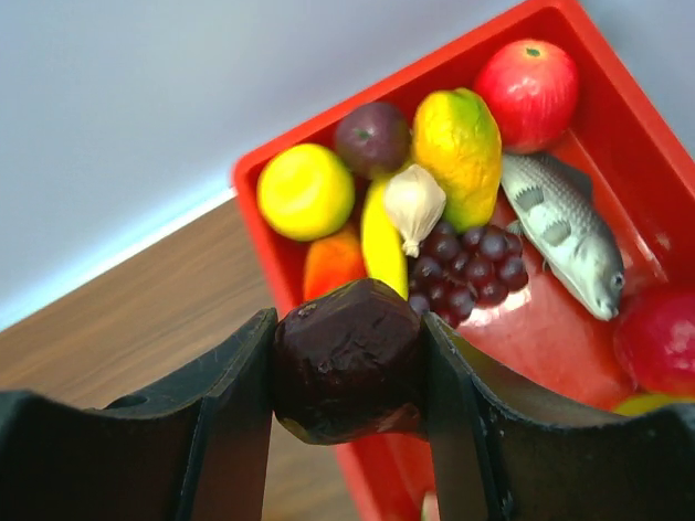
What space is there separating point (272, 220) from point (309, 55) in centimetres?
14.0

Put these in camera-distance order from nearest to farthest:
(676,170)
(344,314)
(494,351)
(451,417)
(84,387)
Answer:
(451,417), (344,314), (676,170), (494,351), (84,387)

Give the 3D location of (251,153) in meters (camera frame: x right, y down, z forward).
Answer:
(-0.078, -0.086, 0.354)

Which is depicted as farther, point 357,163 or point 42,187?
point 42,187

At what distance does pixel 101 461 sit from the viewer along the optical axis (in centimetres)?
4.5

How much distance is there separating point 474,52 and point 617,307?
217 mm

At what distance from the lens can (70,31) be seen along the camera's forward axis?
0.845ft

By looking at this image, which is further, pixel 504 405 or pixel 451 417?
pixel 451 417

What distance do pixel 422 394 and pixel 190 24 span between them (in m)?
0.282

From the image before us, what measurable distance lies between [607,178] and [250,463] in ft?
1.197

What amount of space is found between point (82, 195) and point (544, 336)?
0.410 m

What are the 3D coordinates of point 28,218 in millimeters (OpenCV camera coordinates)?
(-278, -37, 380)

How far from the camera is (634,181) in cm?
31.7

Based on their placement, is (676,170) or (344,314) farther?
(676,170)

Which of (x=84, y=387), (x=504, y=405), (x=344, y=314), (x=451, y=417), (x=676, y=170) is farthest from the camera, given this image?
(x=84, y=387)

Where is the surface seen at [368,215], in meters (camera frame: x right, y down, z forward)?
(0.017, -0.035, 0.343)

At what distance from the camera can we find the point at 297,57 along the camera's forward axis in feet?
1.157

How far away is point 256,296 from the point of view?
41.7 centimetres

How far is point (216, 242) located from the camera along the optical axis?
439 millimetres

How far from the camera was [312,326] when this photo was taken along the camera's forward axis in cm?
12.0

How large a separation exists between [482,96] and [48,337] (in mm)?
495

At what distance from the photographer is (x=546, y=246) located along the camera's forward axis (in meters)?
0.321

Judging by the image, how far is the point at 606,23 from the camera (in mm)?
395
